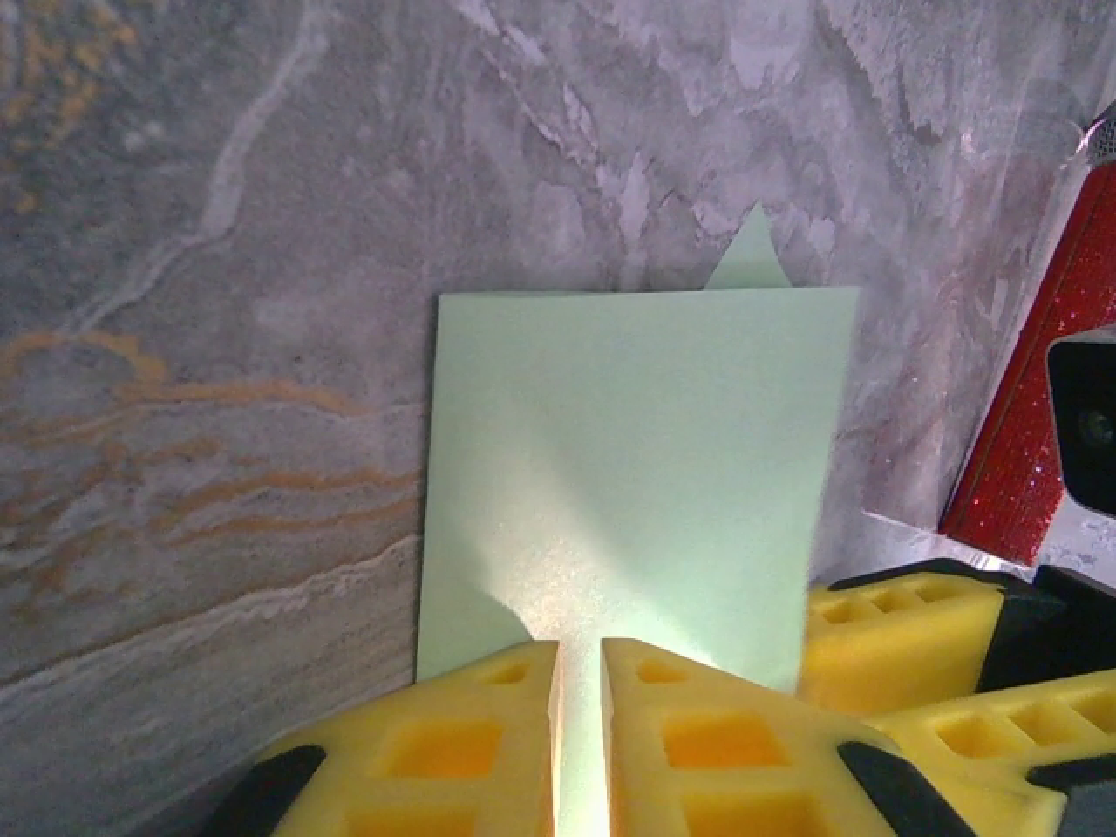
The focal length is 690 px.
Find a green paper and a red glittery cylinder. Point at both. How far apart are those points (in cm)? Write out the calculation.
Green paper: at (750, 262), depth ~ 11.0 cm
Red glittery cylinder: at (1005, 501), depth ~ 30.2 cm
Offset in the image plane ~ 17.7 cm
Depth offset = 30.2 - 11.0 = 19.2 cm
Total distance = sqrt(offset in the image plane**2 + depth offset**2) = sqrt(17.7**2 + 19.2**2) = 26.1 cm
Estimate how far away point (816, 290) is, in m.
0.128
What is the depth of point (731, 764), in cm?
7.2
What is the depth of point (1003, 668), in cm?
15.9
